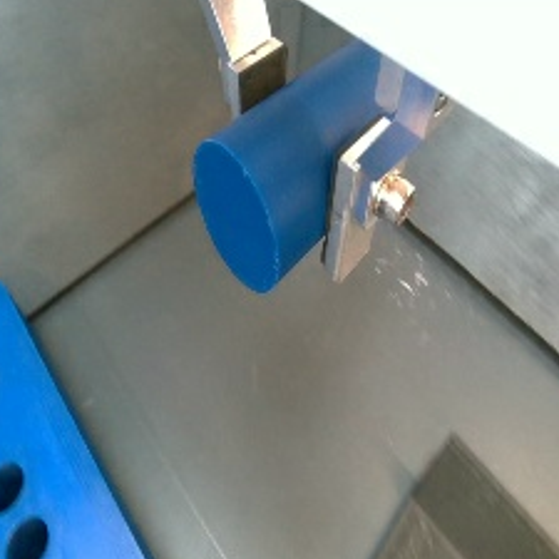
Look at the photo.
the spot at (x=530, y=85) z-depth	62 millimeters.
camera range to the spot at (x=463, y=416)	277 millimeters.
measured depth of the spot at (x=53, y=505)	185 millimeters.
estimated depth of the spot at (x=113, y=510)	186 millimeters.
